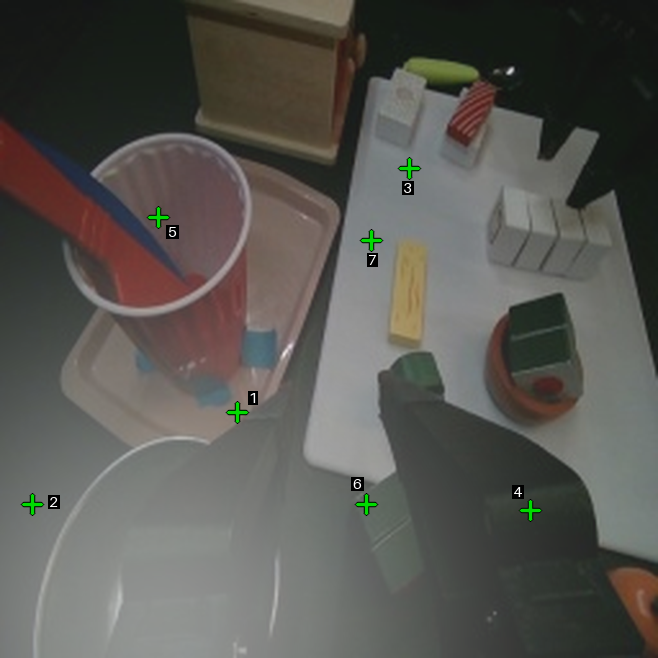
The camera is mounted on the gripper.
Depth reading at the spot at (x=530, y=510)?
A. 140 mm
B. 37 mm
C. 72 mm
C
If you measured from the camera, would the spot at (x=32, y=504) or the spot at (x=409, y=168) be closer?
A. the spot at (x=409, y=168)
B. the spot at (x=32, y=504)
B
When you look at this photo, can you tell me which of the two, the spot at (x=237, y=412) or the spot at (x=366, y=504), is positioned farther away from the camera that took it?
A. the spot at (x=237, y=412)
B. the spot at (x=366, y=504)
A
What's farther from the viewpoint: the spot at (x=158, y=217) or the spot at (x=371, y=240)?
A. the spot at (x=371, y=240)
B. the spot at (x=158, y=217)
A
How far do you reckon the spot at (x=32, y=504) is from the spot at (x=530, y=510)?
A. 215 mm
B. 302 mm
B
